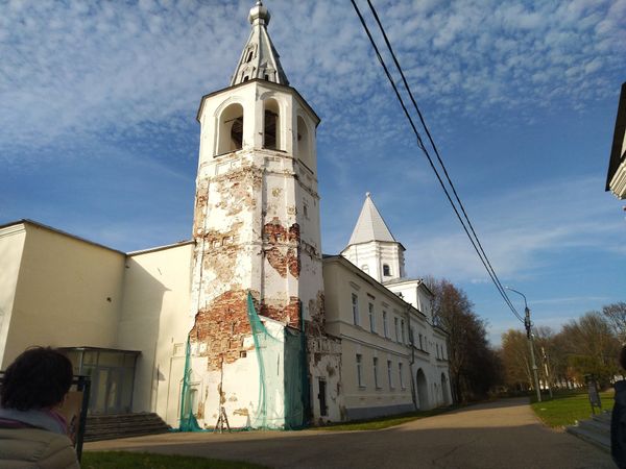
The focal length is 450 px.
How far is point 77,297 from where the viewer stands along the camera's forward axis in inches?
832

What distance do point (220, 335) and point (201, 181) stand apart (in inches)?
318

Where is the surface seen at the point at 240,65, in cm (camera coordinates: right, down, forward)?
(-431, -1007, 2684)

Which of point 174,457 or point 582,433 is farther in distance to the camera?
point 582,433

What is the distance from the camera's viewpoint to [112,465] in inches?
326

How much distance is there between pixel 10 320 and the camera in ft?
58.7

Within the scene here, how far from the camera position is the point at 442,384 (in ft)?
150

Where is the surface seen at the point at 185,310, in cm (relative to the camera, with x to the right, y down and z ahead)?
(-601, 356, 2125)

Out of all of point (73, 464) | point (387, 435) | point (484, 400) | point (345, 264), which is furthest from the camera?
point (484, 400)

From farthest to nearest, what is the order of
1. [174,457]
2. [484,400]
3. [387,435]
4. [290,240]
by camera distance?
[484,400] → [290,240] → [387,435] → [174,457]

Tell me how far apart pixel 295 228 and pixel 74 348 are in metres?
10.9

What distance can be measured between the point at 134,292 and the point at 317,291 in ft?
31.4

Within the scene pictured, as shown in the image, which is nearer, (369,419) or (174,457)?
(174,457)

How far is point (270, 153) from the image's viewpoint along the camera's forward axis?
22.3 metres

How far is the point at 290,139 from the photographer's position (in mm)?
23297

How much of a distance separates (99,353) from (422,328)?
2859 cm

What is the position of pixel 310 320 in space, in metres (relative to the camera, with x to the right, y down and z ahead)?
(-0.12, 3.91, 20.55)

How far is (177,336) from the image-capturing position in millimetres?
20875

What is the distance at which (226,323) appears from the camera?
1919cm

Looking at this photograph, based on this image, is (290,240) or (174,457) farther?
(290,240)

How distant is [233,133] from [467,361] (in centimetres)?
4273

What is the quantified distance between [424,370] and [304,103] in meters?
25.0

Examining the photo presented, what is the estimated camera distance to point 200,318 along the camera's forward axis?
20000mm
